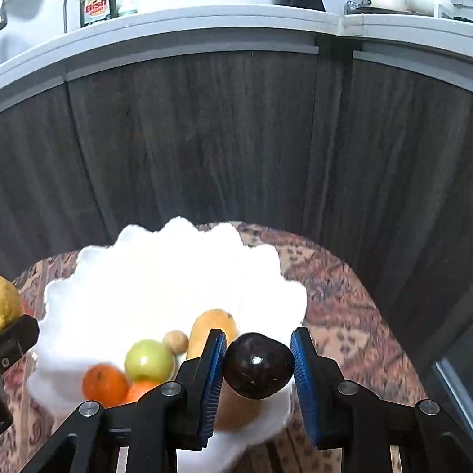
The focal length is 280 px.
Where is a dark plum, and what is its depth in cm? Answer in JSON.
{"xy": [257, 364], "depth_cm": 10.4}
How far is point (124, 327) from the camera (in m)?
0.286
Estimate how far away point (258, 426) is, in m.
0.185
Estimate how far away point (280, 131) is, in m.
0.440
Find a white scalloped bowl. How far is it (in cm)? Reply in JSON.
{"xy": [145, 287], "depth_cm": 31.7}
